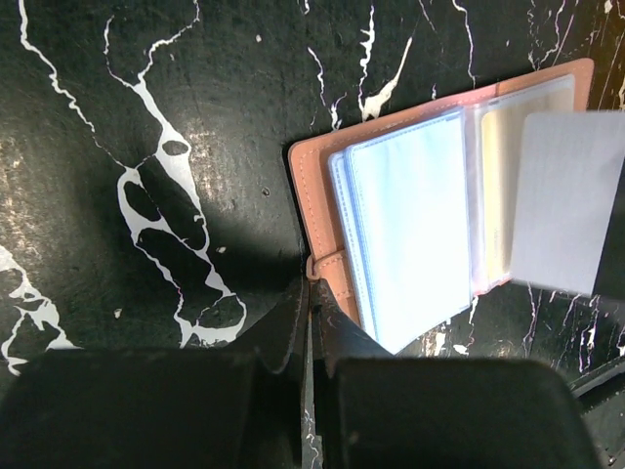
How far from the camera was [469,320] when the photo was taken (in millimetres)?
213

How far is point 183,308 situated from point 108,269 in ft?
0.092

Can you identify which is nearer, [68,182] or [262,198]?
[68,182]

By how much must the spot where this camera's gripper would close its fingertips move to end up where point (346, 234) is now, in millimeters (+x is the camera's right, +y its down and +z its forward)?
(14, -20, -3)

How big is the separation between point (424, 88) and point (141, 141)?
4.34 inches

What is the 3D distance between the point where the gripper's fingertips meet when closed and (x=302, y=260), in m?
0.011

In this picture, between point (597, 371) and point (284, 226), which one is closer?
point (284, 226)

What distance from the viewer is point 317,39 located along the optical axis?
0.129m

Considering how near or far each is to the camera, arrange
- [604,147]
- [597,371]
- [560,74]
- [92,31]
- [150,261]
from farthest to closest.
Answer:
[597,371]
[560,74]
[604,147]
[150,261]
[92,31]

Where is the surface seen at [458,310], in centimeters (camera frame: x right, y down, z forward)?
(7.2, 3.6, 18.9)

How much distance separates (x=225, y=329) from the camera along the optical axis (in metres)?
0.144

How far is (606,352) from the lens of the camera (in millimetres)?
313

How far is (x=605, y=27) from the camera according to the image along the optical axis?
19.7 centimetres

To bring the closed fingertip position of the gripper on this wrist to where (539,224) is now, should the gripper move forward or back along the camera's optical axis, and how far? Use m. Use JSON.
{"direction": "forward", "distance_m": 0.025}

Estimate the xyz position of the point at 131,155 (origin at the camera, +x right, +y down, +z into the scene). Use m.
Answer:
(-0.055, -0.025, 0.113)

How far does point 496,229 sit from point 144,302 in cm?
15.9

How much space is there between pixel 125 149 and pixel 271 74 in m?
0.052

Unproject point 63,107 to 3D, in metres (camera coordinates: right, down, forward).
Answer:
(-0.068, -0.035, 0.102)

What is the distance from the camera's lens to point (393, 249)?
0.157 metres

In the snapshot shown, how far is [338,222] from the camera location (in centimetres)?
15.0

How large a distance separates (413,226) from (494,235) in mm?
55

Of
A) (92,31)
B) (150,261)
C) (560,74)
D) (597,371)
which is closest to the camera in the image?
(92,31)

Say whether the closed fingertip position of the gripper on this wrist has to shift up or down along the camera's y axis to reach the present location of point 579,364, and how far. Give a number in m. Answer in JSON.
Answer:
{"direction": "down", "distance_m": 0.080}

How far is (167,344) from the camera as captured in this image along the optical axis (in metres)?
0.135

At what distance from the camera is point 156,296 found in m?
0.128

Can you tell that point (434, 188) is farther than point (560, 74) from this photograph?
No

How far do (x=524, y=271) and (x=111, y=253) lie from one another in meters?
0.183
